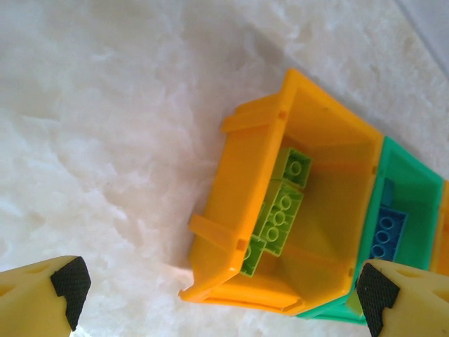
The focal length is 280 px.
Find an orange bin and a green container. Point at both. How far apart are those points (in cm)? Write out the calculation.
Orange bin: pixel (312, 274), depth ~ 24.5 cm
Green container: pixel (418, 186), depth ~ 30.8 cm
Offset across the image ~ 16.0 cm
Depth offset = 30.8 - 24.5 = 6.3 cm
Distance = sqrt(offset across the image**2 + depth offset**2) = sqrt(16.0**2 + 6.3**2) = 17.2 cm
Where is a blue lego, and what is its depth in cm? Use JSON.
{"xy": [391, 220], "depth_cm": 29.4}
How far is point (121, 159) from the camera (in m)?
0.211
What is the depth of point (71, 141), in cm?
19.3
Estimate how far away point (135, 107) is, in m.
0.215
